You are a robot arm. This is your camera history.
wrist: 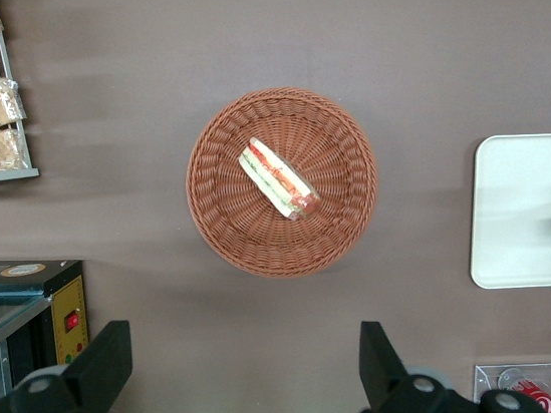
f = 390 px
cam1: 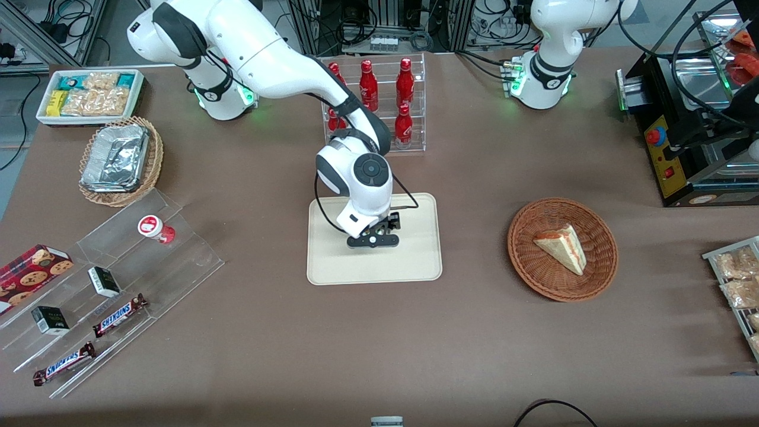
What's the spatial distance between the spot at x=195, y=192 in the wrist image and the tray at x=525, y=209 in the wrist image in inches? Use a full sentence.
Going straight from the spot at x=195, y=192 in the wrist image to the tray at x=525, y=209 in the wrist image covers 20.9 in.
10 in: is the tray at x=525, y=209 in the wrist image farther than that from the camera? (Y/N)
Y
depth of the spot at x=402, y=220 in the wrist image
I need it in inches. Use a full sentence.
The z-distance from the camera to the spot at x=402, y=220 in the wrist image is 25.1 in.
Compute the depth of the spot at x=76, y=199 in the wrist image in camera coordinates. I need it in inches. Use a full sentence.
Measured from the camera, the spot at x=76, y=199 in the wrist image is 24.6 in away.
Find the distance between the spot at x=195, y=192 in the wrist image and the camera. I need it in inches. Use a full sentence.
The range from the camera to the spot at x=195, y=192 in the wrist image is 22.1 in.
